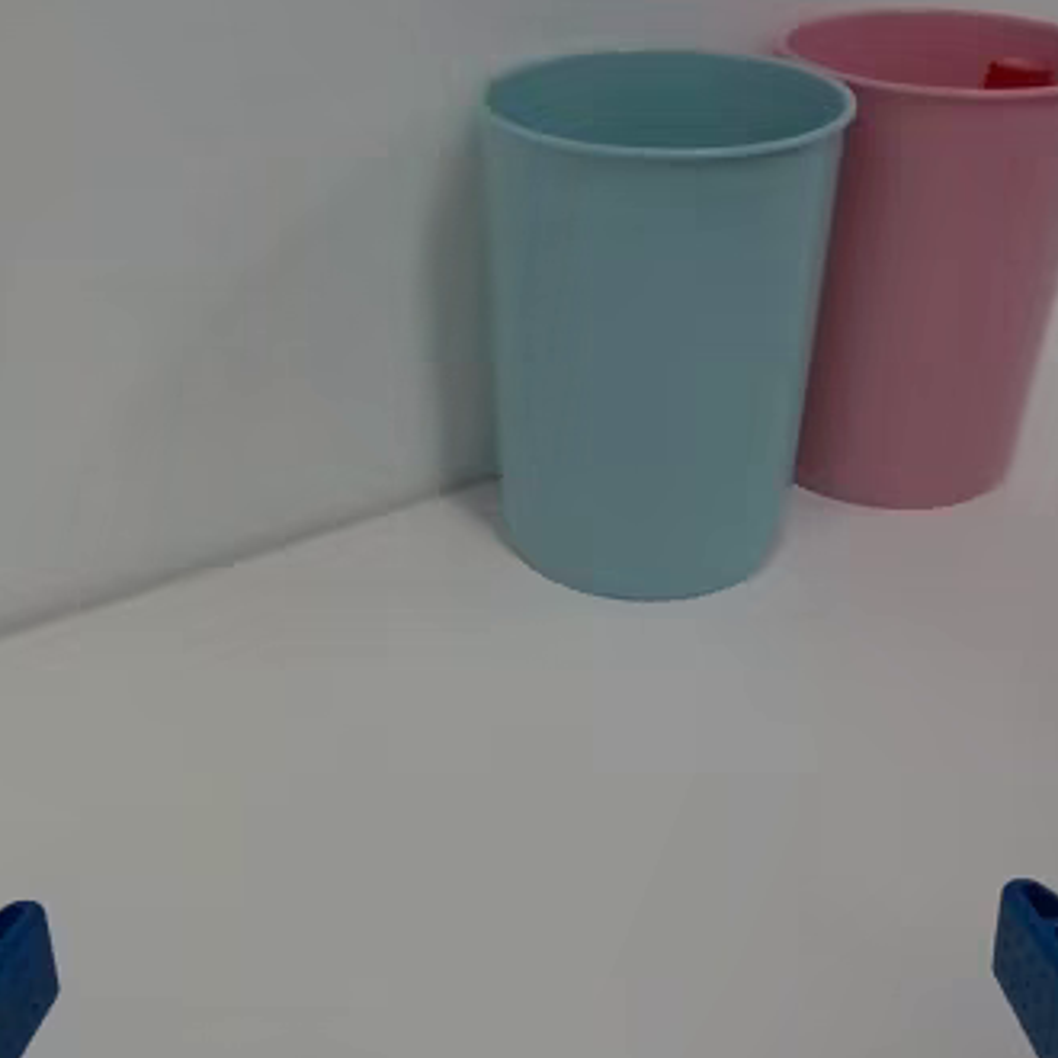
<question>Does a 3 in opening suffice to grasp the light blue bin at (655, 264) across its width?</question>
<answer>No.</answer>
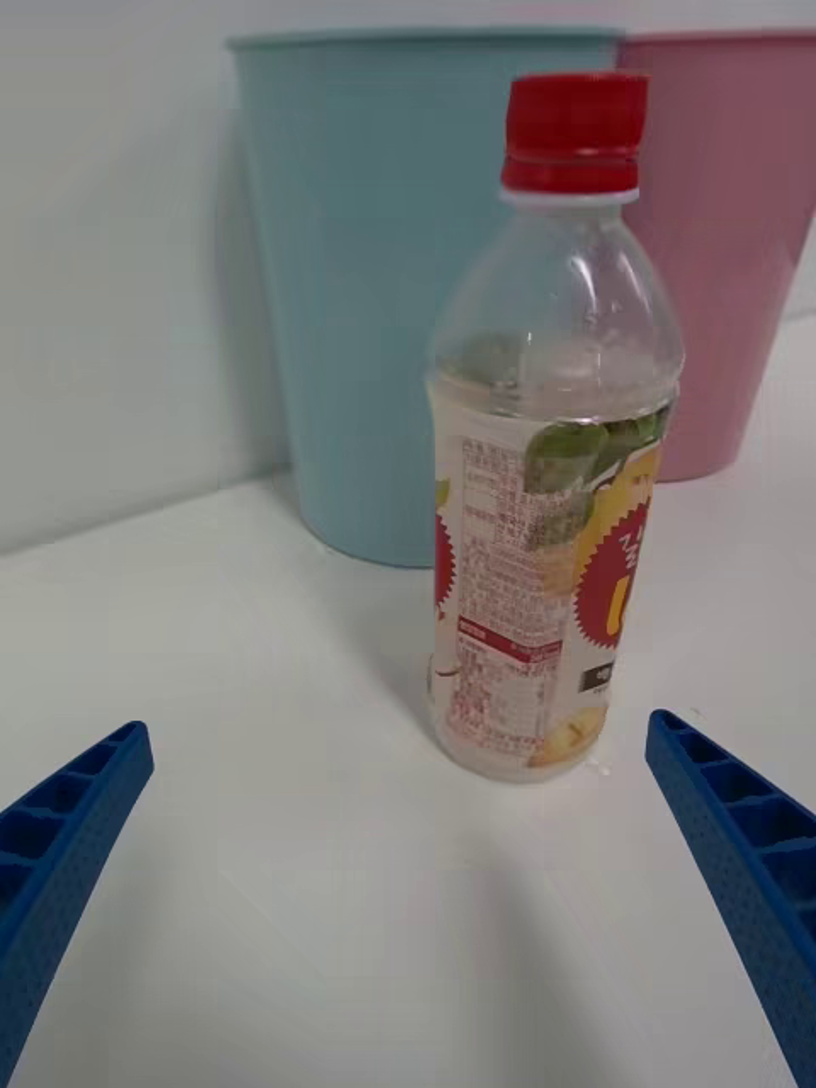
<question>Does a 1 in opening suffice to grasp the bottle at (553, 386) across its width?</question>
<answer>No.</answer>
